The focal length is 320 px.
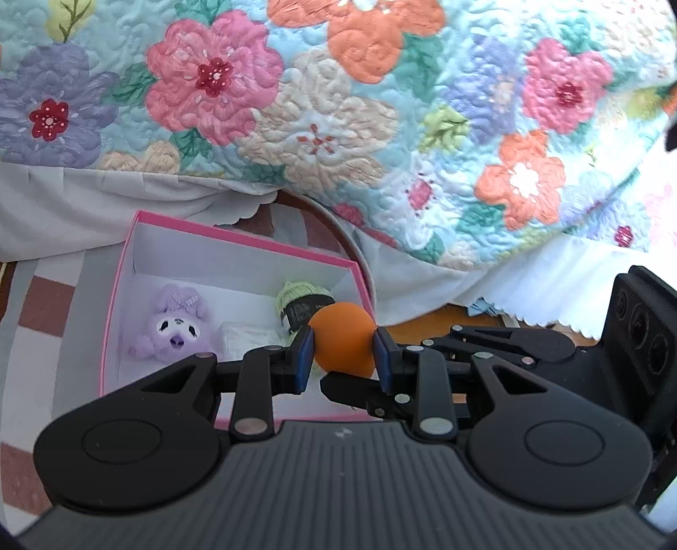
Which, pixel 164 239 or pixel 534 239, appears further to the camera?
pixel 534 239

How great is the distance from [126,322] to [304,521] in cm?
35.5

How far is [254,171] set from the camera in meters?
0.358

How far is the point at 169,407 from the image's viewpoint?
0.194ft

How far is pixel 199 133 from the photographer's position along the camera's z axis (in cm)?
31.2

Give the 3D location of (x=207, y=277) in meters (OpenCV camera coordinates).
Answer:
(-0.170, 0.022, 0.380)

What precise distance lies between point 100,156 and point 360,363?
335 mm

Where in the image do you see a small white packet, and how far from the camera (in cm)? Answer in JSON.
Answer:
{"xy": [250, 339], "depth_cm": 35.4}

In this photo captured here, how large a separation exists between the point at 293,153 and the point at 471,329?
0.812ft

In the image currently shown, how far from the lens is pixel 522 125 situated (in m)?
0.365

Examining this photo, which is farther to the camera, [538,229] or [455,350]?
[538,229]

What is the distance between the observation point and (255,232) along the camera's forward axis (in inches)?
18.16

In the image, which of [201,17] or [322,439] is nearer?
[322,439]

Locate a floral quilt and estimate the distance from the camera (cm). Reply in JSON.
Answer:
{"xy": [339, 106], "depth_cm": 27.4}

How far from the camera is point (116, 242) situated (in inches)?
12.76

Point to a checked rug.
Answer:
[38, 305]

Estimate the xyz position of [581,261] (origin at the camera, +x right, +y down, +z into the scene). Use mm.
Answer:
(484, 2, 501)

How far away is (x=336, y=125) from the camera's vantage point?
0.288m

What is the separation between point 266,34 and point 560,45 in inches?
13.44

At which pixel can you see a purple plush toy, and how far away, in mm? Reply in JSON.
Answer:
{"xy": [174, 326], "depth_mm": 295}

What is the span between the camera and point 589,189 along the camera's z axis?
1.275 ft
